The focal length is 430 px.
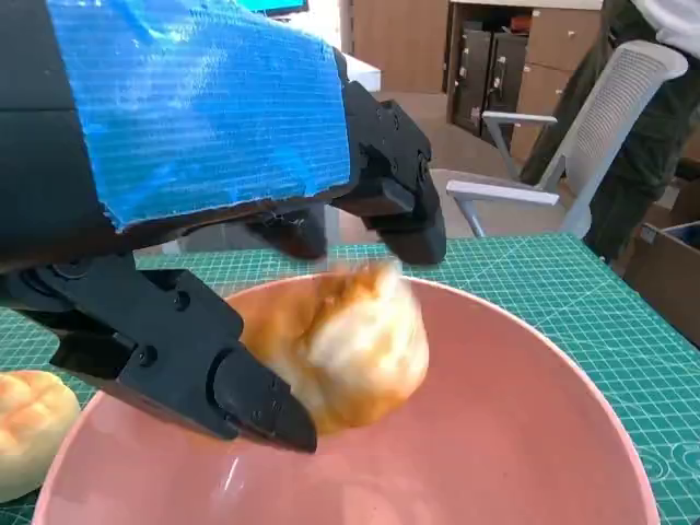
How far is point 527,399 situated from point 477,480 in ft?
0.160

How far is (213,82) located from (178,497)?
18.2 cm

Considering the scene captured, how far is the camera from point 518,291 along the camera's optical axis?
373 millimetres

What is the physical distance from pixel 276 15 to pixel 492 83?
6.604 ft

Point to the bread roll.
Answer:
[345,350]

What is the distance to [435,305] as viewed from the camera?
0.227m

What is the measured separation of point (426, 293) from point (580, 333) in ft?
0.564

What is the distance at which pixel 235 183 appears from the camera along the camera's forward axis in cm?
7.0

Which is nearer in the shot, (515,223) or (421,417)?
(421,417)

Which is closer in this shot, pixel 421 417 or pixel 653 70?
pixel 421 417

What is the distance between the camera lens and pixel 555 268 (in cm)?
40.2

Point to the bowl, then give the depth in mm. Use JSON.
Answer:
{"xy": [513, 438], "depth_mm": 199}

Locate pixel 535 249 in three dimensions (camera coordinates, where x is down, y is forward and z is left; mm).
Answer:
(-15, 431, -188)

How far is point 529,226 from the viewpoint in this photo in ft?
2.848

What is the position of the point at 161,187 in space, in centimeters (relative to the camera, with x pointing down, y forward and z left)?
(-1.1, 6.0, 2.7)

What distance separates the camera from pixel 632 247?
4.643ft

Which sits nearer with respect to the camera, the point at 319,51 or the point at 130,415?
the point at 319,51

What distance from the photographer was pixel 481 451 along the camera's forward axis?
21.1 cm

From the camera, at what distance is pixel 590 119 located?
100.3 centimetres
